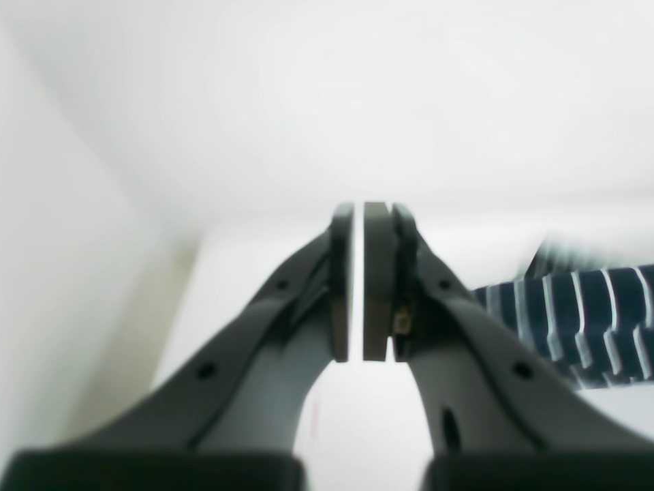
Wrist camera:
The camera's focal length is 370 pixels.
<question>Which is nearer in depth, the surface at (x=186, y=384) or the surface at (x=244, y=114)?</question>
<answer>the surface at (x=186, y=384)</answer>
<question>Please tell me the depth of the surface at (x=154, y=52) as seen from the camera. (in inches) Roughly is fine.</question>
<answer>~20 inches</answer>
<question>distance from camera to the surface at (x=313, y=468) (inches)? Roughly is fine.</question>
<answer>~16 inches</answer>
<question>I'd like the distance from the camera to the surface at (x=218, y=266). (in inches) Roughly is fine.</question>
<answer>~25 inches</answer>
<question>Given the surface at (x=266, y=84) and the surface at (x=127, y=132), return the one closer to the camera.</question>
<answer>the surface at (x=266, y=84)</answer>
